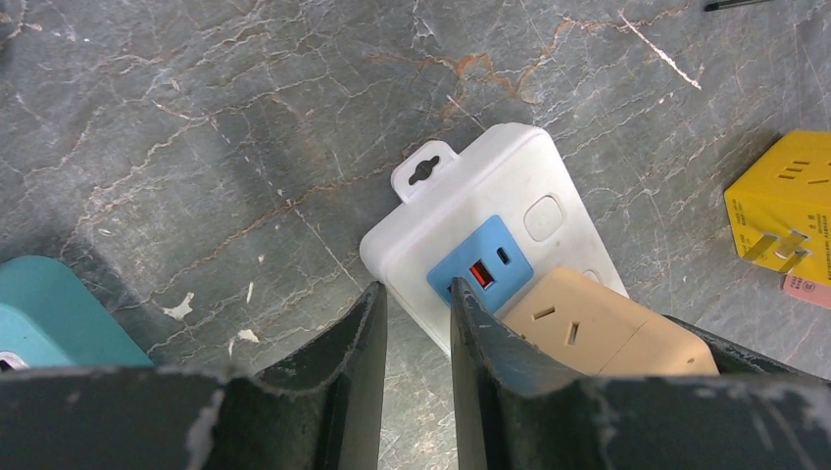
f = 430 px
> Suppose the frame were flipped horizontally; would the tan plug at (601,333) then be rightward of the teal power strip at (62,332)?
No
> If a vertical line swept across the image from left to right, which would it hit last: the tan plug at (601,333) or the teal power strip at (62,332)?
The tan plug
